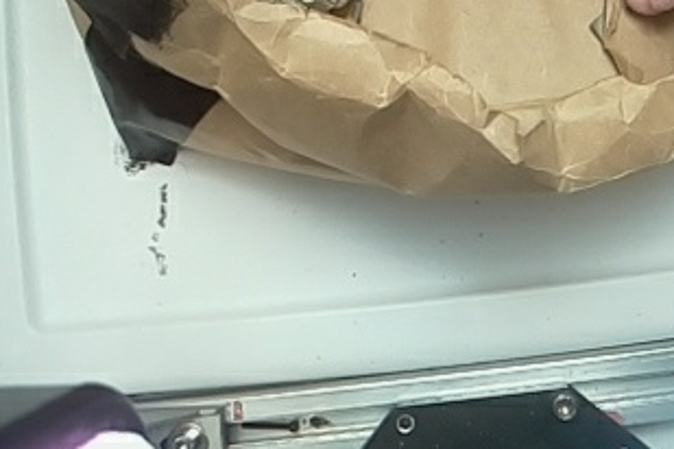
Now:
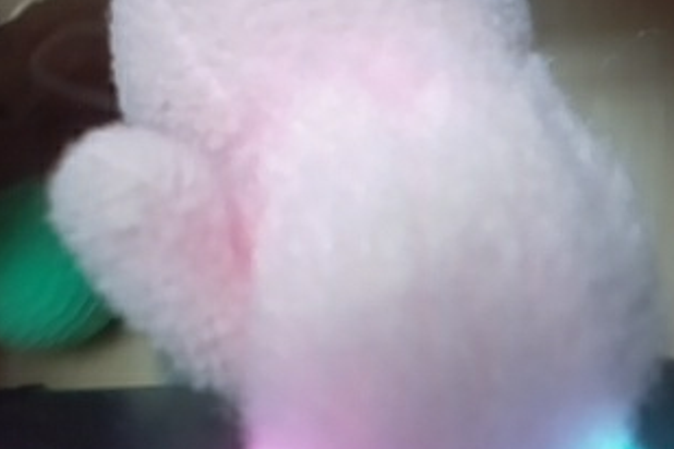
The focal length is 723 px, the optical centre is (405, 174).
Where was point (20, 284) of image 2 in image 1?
out of view
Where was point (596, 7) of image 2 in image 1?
out of view
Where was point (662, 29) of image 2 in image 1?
out of view
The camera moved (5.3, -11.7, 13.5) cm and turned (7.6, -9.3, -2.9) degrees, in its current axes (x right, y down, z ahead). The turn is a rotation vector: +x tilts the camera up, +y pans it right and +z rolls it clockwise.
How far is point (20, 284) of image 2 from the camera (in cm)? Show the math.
In image 1: out of view, so can't triangulate
Depth ≈ 16.3 cm
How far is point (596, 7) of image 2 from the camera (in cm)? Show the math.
In image 1: out of view, so can't triangulate
Depth ≈ 17.1 cm
